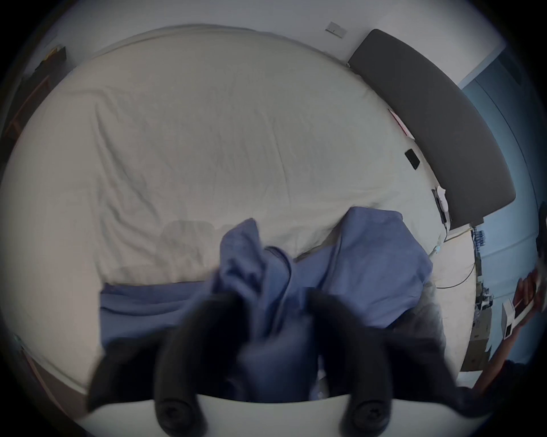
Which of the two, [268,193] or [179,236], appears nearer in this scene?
[179,236]

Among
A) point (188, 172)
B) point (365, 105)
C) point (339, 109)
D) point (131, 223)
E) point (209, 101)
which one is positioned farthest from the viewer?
point (365, 105)

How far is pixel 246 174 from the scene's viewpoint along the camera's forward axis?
0.168 m

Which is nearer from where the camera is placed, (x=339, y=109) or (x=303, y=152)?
(x=303, y=152)

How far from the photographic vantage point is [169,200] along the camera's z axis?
130 millimetres

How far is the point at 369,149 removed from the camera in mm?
301

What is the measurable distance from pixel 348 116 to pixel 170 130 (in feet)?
1.261

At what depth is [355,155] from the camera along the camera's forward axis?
26.6cm

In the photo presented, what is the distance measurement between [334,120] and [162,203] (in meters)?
0.334

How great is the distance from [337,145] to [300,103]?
112mm

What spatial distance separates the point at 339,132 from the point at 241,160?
0.221m

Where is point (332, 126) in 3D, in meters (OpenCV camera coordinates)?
(0.115, -0.180, 0.269)

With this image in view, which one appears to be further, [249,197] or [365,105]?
[365,105]

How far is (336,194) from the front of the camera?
21.1 centimetres

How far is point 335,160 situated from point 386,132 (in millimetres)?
400

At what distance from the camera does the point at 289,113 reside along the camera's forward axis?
233 millimetres

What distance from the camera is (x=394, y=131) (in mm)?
478

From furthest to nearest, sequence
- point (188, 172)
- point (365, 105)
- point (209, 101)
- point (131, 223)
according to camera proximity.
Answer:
point (365, 105) > point (209, 101) > point (188, 172) > point (131, 223)

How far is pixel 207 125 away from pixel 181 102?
0.067 meters

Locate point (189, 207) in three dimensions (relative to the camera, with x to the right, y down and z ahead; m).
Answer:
(-0.077, -0.011, 0.136)

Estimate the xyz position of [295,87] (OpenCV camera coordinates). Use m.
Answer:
(0.048, -0.291, 0.278)

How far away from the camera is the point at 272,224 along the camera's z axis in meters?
0.164

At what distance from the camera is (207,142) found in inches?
6.39
